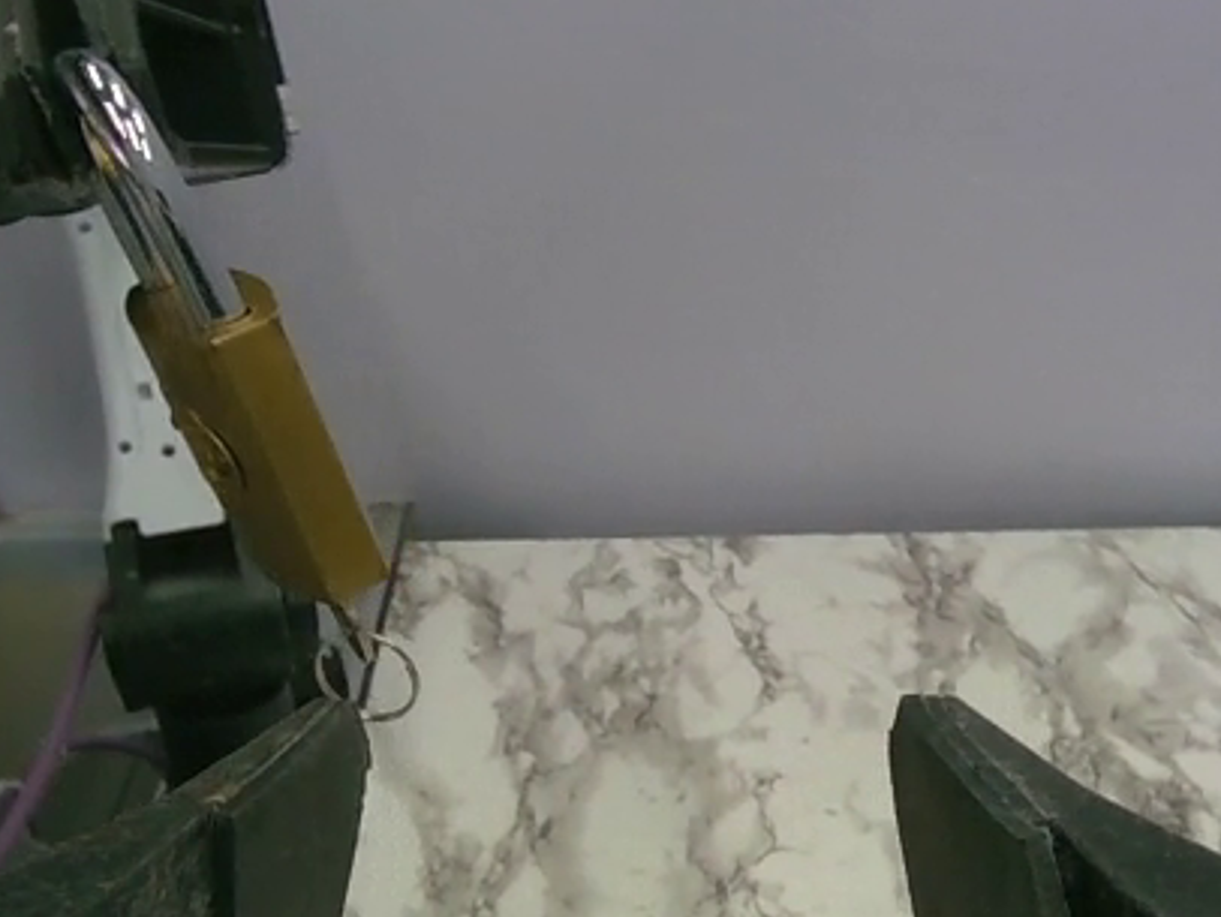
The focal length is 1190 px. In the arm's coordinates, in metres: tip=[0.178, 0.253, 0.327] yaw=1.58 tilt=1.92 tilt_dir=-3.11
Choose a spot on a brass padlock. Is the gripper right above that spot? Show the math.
Brass padlock: at (248, 419)
Spot straight below the gripper: below the picture
Offset right in the picture ~ -0.049 m
Offset up in the picture ~ 0.018 m
Picture right, in the arm's axes = (cos(yaw), sin(yaw)) = (cos(1.58), sin(1.58)) = (-0.009, 1.000)
Picture up, in the arm's axes = (-sin(yaw), cos(yaw)) = (-1.000, -0.009)
Move = offset right * picture right + offset up * picture up = -0.049 * (-0.009, 1.000) + 0.018 * (-1.000, -0.009) = (-0.018, -0.049) m
New position = tip + move = (0.178, 0.253) + (-0.018, -0.049) = (0.160, 0.204) m
Distance to move = sqrt((-0.018)**2 + (-0.049)**2) = 0.052 m
Lined up (within 0.02 m)? 0.052 >= 0.02, so no
